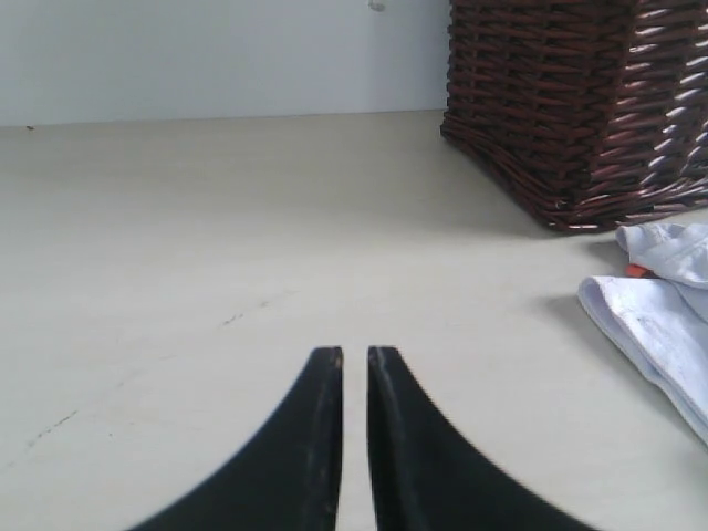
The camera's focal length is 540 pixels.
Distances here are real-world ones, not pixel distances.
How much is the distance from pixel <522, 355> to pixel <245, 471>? 31.1 centimeters.
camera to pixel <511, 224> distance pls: 48.2 centimeters.
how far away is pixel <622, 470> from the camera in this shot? 28.3 centimeters.
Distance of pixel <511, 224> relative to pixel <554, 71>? 13.2 centimeters.
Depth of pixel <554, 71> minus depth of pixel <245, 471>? 34.7 centimeters.
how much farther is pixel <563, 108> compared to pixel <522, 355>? 6.9 centimeters.
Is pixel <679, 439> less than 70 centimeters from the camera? Yes.
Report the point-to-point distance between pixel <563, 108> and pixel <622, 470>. 26.1 centimeters.
